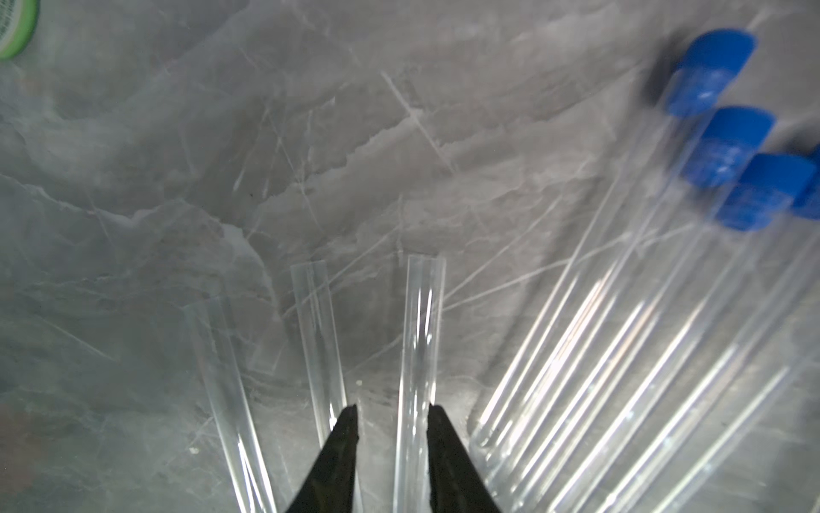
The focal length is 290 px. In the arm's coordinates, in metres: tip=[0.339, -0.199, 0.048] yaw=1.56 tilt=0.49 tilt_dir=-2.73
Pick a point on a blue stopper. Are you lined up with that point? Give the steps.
Blue stopper: pixel (716, 56)
Going straight down, the gripper lands at: (416, 378)
Offset right in the image ≈ 0.093 m
Offset up in the image ≈ 0.106 m
Image right, in the arm's axes = (cos(yaw), sin(yaw)) = (cos(1.56), sin(1.56)) = (0.011, 1.000)
Image up, in the arm's axes = (-sin(yaw), cos(yaw)) = (-1.000, 0.011)
Move = offset right × image right + offset up × image up = 0.093 × (0.011, 1.000) + 0.106 × (-1.000, 0.011) = (-0.105, 0.094) m
New position = tip + move = (0.339, -0.199) + (-0.105, 0.094) = (0.234, -0.105) m
Length of the move = √((-0.105)² + 0.094²) = 0.141 m
Lined up (within 0.02 m)? 0.141 ≥ 0.02, so no
